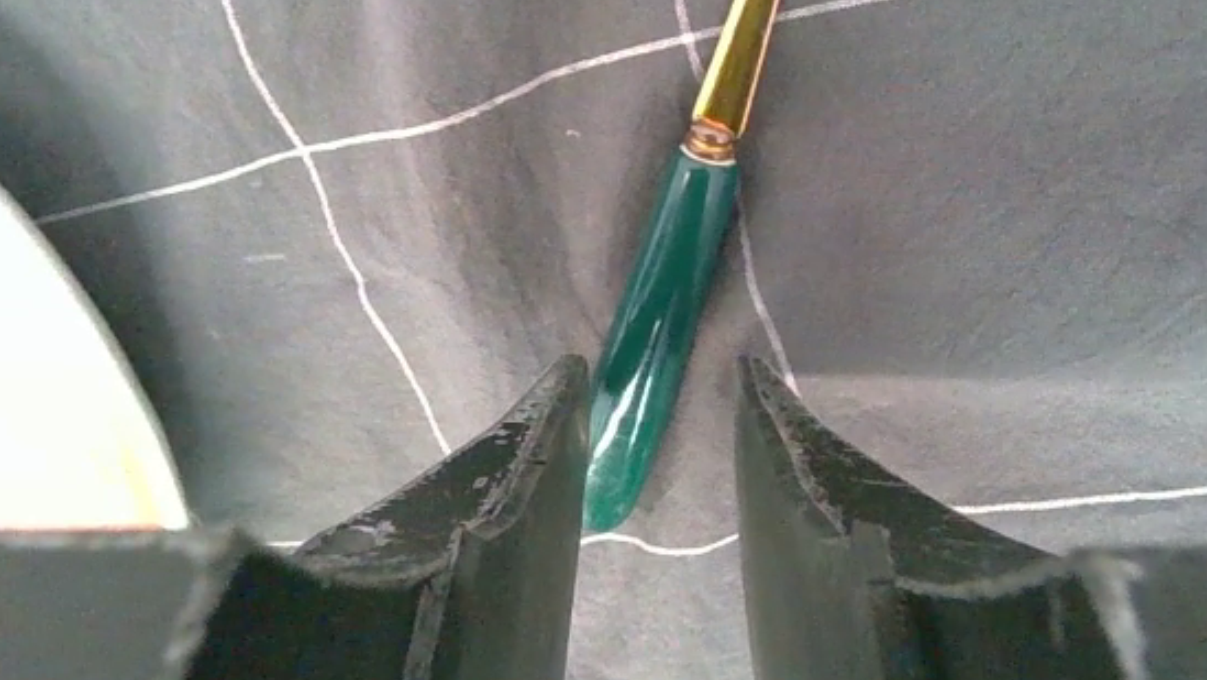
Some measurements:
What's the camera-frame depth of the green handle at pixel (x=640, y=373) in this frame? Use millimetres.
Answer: 153 mm
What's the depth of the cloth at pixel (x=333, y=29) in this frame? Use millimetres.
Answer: 148 mm
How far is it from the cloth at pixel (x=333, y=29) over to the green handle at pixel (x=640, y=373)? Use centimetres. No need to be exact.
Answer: 8 cm
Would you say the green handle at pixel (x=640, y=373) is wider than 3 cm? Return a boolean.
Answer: False
